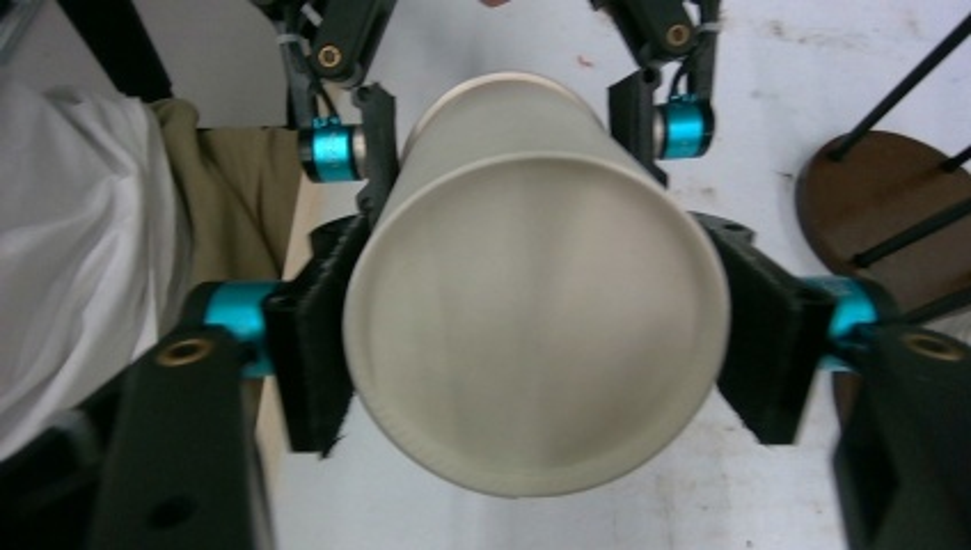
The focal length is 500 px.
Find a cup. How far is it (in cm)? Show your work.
Pixel: (532, 333)
Edges: (385, 430), (652, 179)
Span in the image = √((652 − 385)² + (430 − 179)²) = 366 px
True span ≈ 5.8 cm
Depth = focal length × true span ÷ span in the image = 500 × 5.8 ÷ 366 = 7.9 cm
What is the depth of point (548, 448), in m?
0.085
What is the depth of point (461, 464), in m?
0.085
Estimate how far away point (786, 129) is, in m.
0.296
